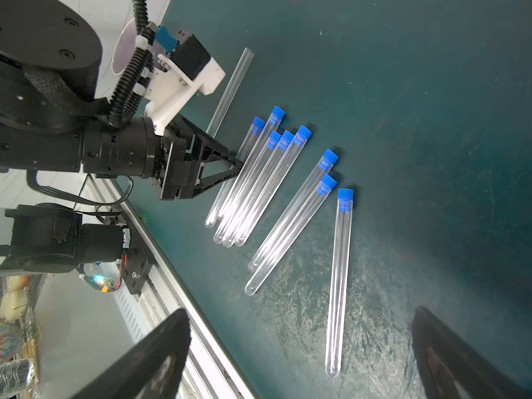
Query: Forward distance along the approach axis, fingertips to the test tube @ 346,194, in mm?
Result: 134
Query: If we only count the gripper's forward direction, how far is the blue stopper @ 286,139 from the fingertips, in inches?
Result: 8.3
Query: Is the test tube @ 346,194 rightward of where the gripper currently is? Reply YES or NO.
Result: YES
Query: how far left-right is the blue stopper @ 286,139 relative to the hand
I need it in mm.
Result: left by 14
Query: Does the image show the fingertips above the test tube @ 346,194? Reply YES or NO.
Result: NO
